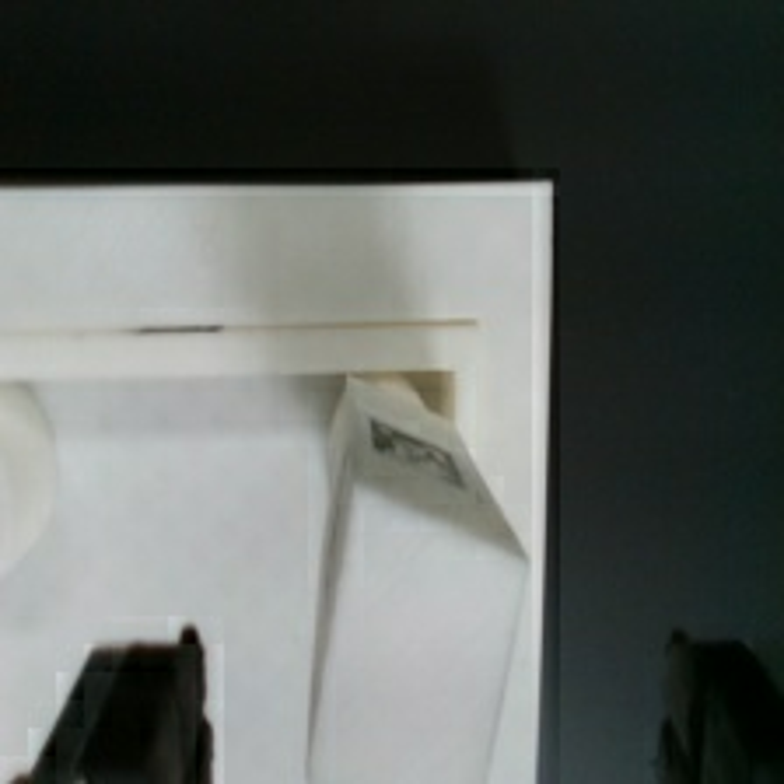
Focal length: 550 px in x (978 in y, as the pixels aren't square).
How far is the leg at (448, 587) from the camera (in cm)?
8.8
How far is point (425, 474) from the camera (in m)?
0.104
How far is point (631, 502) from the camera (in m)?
0.191
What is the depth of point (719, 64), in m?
0.177
